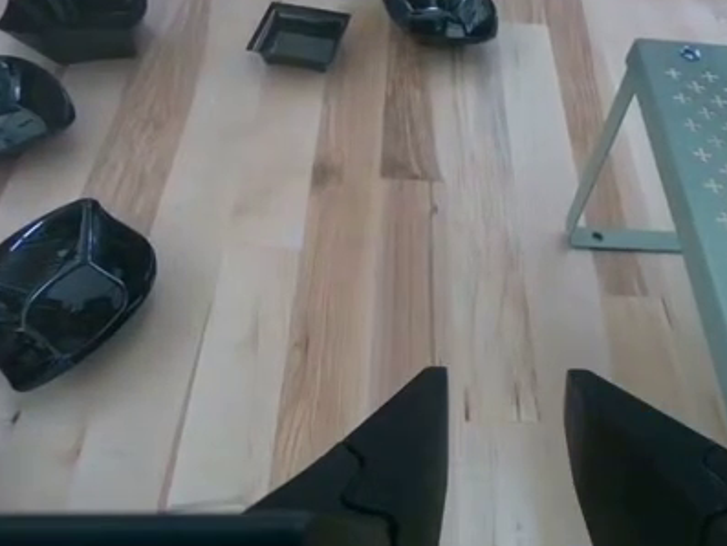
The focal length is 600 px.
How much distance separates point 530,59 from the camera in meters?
0.460

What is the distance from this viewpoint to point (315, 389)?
30.5 centimetres

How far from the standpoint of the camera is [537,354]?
12.26 inches

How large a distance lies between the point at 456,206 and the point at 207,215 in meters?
0.151

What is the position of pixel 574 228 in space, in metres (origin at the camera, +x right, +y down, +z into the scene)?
(0.126, -0.027, 0.341)

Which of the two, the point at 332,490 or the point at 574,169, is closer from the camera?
the point at 332,490

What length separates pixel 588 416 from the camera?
0.280 ft

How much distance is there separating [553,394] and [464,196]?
0.142m

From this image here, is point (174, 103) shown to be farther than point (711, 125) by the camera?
Yes

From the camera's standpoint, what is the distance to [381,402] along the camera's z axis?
0.300m

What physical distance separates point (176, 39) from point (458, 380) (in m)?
0.341

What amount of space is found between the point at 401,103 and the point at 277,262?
0.524 feet

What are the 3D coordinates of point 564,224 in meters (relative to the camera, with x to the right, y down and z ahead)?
(0.128, -0.031, 0.364)

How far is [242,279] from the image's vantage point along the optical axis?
346 mm

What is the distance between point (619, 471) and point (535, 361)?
0.797ft

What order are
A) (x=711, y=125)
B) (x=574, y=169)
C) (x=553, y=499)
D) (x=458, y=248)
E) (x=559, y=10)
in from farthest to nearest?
(x=559, y=10), (x=574, y=169), (x=458, y=248), (x=553, y=499), (x=711, y=125)

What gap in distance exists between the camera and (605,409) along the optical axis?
8.2cm

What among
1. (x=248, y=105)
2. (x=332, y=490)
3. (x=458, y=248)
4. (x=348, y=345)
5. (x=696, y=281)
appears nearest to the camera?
(x=332, y=490)

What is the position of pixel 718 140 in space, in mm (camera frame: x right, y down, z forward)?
(136, -51, 212)

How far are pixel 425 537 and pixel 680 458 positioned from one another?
34mm

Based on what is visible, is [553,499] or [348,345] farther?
[348,345]

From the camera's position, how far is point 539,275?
341mm

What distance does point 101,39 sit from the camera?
0.447 metres
